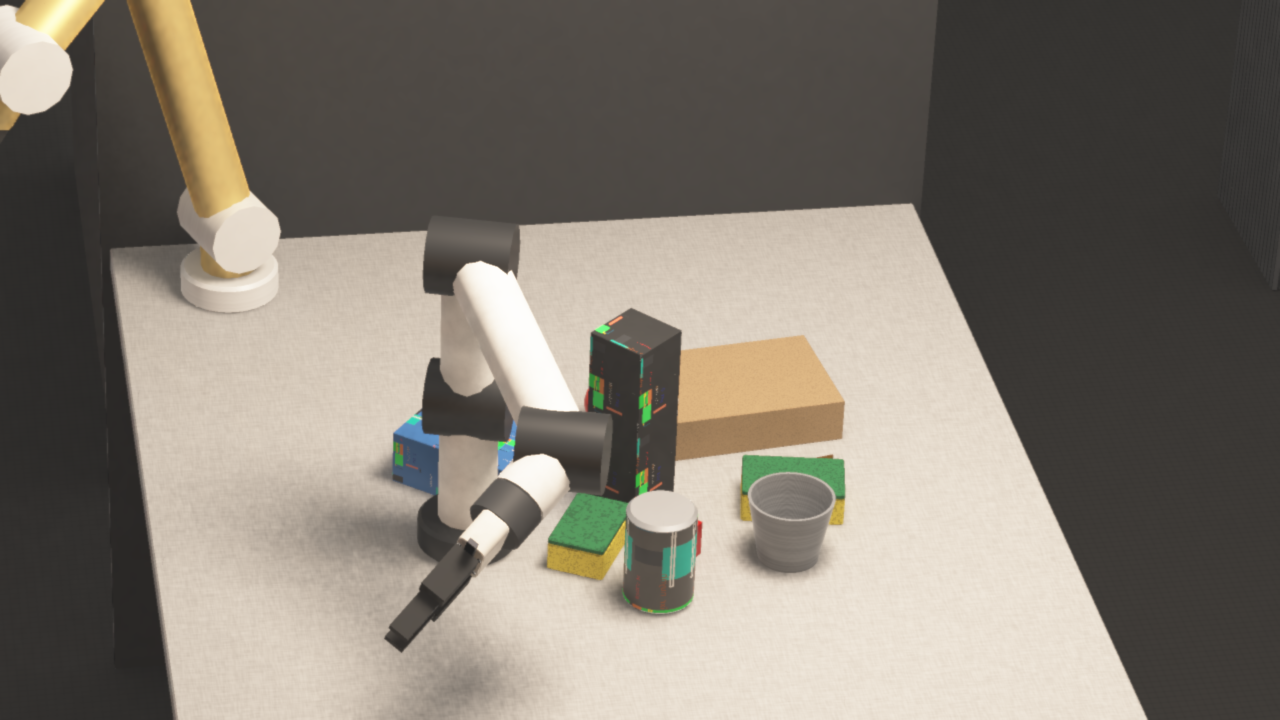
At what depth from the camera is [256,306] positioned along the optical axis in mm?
4924

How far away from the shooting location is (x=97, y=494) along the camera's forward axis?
18.626ft

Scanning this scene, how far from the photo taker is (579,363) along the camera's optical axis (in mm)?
4857

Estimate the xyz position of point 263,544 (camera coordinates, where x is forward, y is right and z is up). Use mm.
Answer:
(4529, -395, -194)

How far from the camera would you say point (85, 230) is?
6147 millimetres

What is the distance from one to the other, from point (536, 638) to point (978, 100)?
2473 mm

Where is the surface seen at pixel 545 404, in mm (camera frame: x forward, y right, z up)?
(4217, -92, -44)

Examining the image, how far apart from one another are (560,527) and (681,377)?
31.1 centimetres

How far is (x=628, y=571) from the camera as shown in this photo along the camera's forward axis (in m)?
4.437

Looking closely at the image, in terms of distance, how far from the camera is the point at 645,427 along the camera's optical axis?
178.58 inches

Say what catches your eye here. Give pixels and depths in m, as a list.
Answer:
- cup (790,519): 4.472 m

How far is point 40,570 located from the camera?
5.525 metres

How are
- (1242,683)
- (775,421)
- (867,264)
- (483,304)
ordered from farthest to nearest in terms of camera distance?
(1242,683) > (867,264) > (775,421) > (483,304)

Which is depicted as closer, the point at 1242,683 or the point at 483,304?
the point at 483,304

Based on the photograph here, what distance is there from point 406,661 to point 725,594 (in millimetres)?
352

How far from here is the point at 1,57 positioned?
4.543 m

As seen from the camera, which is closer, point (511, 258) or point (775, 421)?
point (511, 258)

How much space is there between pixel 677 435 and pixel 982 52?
2285mm
